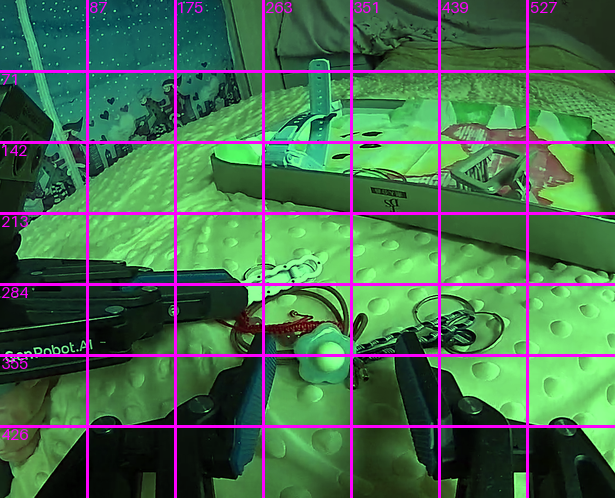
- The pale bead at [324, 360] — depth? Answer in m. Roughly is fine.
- 0.12 m
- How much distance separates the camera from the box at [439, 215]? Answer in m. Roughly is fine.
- 0.19 m
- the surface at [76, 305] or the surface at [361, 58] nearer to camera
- The surface at [76, 305]
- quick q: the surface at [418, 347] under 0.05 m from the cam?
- No
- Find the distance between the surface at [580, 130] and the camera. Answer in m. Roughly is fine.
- 0.27 m
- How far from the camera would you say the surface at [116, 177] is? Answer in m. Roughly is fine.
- 0.39 m
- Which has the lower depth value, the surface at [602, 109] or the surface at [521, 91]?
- The surface at [602, 109]
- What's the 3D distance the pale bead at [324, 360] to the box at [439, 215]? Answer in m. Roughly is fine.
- 0.11 m
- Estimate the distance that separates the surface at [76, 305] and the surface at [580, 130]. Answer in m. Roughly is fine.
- 0.45 m
